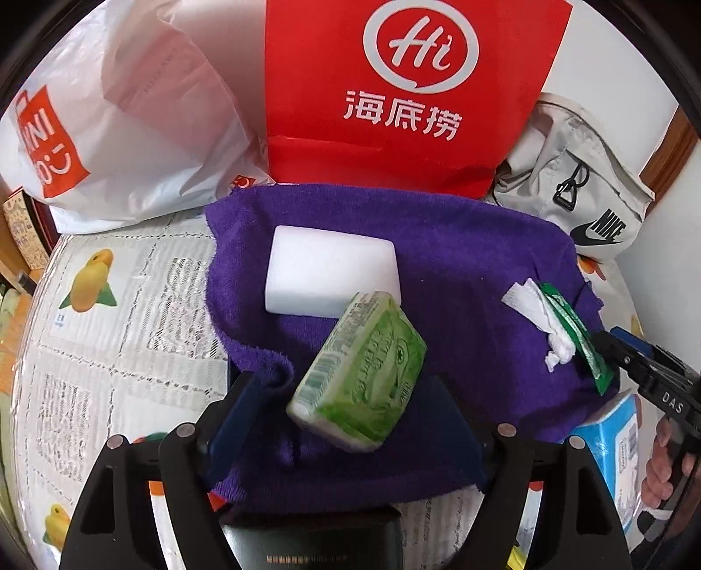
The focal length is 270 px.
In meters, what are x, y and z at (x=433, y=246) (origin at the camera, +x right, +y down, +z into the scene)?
(0.076, -0.051, 0.223)

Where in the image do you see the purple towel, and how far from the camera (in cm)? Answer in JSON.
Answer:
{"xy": [459, 262], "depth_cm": 22.1}

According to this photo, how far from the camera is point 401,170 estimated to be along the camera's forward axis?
0.734 feet

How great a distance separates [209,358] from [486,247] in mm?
256

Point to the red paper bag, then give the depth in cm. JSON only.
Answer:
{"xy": [412, 91], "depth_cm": 15.4}

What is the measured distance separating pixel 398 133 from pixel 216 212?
0.520 ft

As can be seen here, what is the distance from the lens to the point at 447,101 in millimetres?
157

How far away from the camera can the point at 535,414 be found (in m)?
0.162

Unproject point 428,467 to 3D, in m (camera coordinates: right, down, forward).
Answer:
(0.051, 0.100, 0.139)

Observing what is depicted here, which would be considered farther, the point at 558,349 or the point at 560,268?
the point at 560,268

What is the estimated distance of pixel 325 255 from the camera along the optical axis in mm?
159

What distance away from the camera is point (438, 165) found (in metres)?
0.214

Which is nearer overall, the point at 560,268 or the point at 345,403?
the point at 345,403

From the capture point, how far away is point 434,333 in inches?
7.28

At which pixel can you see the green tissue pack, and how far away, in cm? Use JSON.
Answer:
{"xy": [363, 373], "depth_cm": 11.9}

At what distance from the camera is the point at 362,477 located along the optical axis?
0.131 metres

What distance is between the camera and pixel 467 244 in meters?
0.232

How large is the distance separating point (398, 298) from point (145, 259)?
20.3 cm

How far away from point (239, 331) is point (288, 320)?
0.043 m

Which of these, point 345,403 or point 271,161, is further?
point 271,161

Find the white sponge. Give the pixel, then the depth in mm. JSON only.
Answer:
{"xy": [329, 272], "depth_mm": 154}
